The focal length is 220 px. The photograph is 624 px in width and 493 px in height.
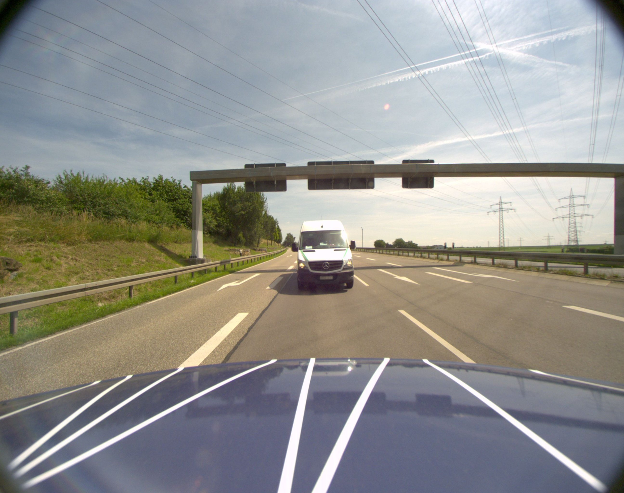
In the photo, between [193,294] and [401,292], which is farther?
[193,294]

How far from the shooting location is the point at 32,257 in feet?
25.3

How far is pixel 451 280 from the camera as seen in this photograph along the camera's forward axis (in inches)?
369

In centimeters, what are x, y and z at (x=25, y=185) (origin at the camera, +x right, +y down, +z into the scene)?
(-1195, -262, 910)

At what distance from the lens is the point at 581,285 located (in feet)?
23.7

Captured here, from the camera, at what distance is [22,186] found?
357 inches

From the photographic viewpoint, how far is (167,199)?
20045mm

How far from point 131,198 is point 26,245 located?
837cm

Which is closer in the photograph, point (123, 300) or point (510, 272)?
point (123, 300)

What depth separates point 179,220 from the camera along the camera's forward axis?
2066 centimetres

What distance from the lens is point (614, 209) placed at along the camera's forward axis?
14706 millimetres

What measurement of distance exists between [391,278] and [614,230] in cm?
1733

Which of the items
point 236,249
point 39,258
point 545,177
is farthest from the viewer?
point 236,249

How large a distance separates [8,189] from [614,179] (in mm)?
33280

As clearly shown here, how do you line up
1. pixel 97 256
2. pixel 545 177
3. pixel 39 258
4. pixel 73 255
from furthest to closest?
pixel 545 177 → pixel 97 256 → pixel 73 255 → pixel 39 258

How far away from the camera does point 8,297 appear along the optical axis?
231 inches

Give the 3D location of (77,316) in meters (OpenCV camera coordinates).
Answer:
(-6.35, 1.81, 5.89)

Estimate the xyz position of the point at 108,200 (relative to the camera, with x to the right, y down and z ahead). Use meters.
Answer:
(-12.74, -3.00, 13.63)

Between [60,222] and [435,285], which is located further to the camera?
[60,222]

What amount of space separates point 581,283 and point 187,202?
26.6m

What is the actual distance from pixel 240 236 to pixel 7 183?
21271 mm

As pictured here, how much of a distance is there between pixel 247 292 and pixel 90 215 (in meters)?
11.0

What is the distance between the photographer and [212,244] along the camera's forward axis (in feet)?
73.7
